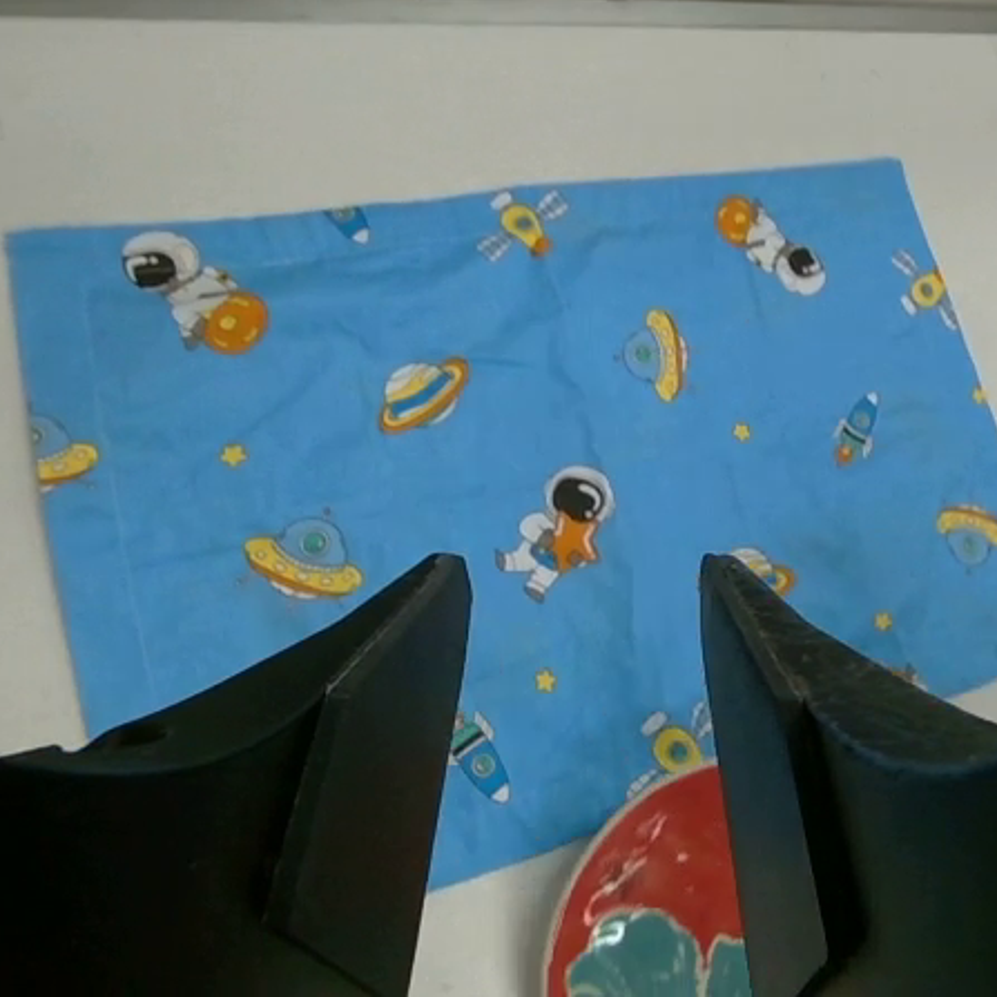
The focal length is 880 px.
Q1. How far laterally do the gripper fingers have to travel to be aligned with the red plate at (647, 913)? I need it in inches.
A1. About 0.9 in right, I think.

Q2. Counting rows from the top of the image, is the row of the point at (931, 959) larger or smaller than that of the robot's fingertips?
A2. The row number is larger for the point at (931, 959).

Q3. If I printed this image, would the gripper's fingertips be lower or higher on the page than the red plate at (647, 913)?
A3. In the image, the gripper's fingertips appear higher than the red plate at (647, 913).

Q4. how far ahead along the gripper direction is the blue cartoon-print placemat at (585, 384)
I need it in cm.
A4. 27.8 cm in the pointing direction.

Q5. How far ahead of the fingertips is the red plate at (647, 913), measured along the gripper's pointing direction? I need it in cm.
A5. About 1.9 cm.

